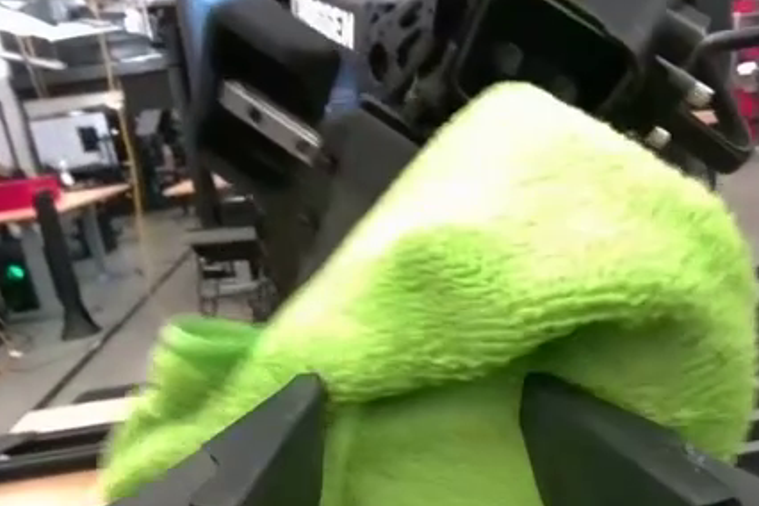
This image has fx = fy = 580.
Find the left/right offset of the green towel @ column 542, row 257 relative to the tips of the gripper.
right: 17 mm
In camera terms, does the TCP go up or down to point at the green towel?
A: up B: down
A
